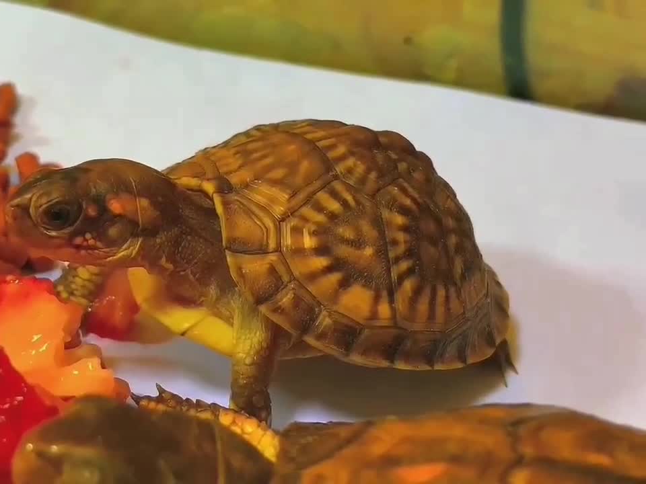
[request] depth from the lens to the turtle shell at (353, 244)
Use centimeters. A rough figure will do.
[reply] 16 centimeters.
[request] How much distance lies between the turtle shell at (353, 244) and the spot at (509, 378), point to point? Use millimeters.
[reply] 34 millimeters.
